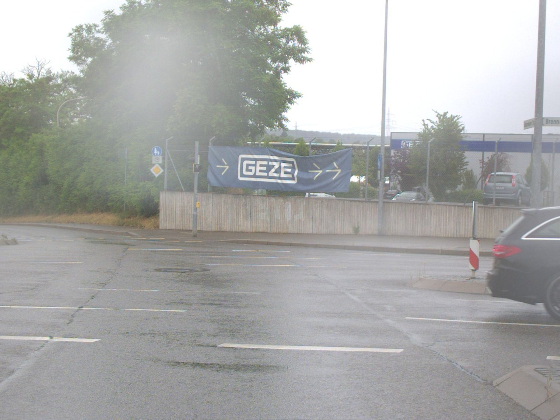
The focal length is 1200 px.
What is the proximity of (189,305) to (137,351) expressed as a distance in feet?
15.3

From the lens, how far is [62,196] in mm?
75707

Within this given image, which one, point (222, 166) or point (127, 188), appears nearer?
point (222, 166)

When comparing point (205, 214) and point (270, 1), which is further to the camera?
point (270, 1)

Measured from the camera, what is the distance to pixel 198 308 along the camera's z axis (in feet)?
51.9

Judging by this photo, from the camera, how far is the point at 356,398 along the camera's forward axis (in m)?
8.80

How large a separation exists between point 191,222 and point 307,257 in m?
17.8

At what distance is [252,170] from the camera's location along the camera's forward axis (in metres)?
44.2

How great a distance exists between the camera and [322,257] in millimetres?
29025

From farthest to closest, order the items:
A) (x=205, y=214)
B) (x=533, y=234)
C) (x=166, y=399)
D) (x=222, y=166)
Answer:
(x=222, y=166)
(x=205, y=214)
(x=533, y=234)
(x=166, y=399)

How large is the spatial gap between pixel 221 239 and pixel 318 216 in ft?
15.4

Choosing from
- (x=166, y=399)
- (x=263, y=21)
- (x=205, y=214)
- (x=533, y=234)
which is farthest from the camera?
(x=263, y=21)

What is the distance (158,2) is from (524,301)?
45877mm

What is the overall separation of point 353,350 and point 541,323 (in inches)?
157

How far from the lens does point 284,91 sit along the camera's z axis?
49098mm

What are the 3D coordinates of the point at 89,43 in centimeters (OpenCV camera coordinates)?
(-920, -797, 5785)

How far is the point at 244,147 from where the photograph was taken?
146 feet

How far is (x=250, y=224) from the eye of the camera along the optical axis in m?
44.1

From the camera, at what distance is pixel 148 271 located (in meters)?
23.1

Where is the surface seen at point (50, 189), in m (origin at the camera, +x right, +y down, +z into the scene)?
(-15.12, -1.36, 79.10)

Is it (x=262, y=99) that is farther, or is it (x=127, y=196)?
(x=127, y=196)

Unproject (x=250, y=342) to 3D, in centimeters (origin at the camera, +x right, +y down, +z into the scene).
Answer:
(-31, 136, 1237)

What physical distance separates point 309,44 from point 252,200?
9670 millimetres
